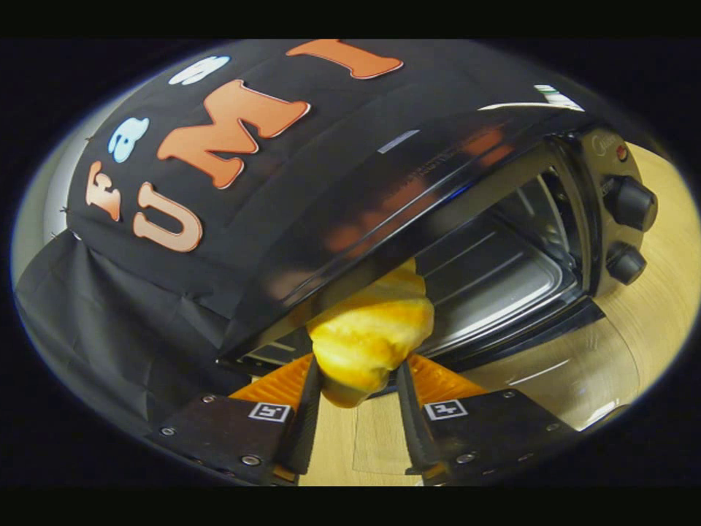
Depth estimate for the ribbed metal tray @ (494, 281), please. 17.1 cm
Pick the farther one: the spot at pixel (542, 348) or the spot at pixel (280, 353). the spot at pixel (280, 353)
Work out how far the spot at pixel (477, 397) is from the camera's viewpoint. 6.5 cm
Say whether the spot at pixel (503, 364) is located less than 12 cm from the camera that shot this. no
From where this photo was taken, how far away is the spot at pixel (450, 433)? 4.9 cm
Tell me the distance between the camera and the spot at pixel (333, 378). 11.4 cm
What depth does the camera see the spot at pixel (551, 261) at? 12.7 cm
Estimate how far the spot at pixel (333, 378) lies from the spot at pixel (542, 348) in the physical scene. 17.7 cm
